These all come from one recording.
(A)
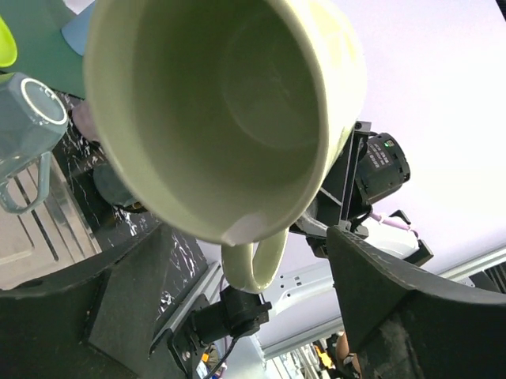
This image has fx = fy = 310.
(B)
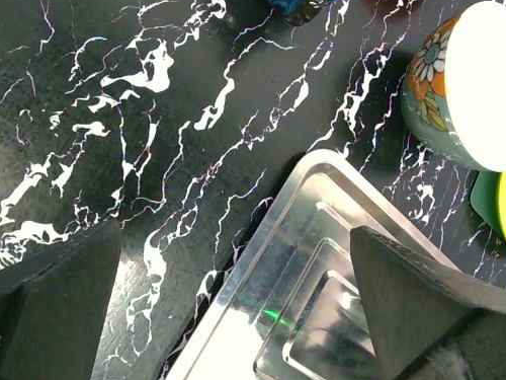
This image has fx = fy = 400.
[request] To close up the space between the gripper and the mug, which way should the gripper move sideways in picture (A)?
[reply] left
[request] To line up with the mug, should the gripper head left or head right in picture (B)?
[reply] right
